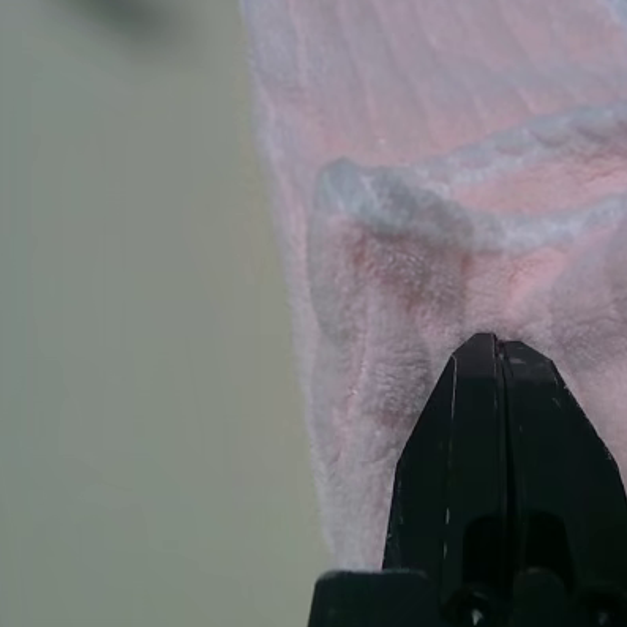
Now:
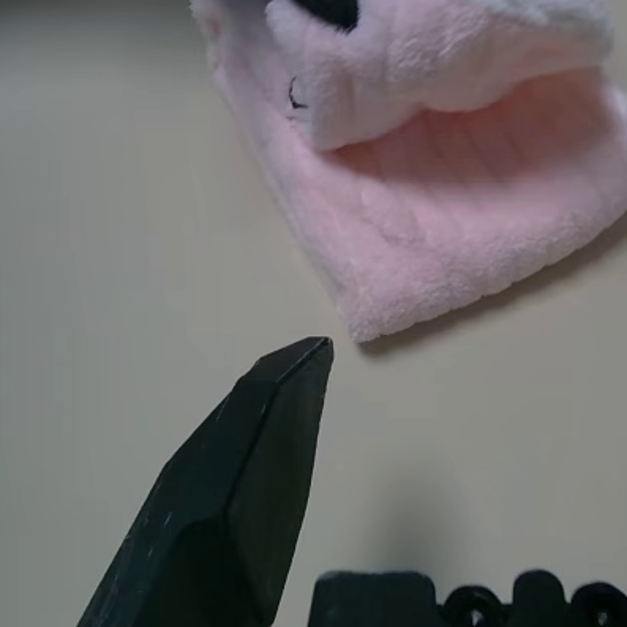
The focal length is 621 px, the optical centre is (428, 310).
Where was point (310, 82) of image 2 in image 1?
moved
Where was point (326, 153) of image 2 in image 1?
moved
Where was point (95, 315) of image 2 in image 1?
out of view
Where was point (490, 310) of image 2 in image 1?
hidden
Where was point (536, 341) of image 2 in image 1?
out of view
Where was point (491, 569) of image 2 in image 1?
out of view
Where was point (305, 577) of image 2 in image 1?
out of view
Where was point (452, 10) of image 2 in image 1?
moved
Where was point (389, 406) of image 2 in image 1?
out of view
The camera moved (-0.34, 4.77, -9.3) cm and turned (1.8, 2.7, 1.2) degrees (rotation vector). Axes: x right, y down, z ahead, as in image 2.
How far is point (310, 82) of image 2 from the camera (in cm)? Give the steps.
In image 1: it moved, so can't triangulate
Depth ≈ 18.5 cm
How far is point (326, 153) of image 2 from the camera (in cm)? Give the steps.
In image 1: it moved, so can't triangulate
Depth ≈ 22.1 cm
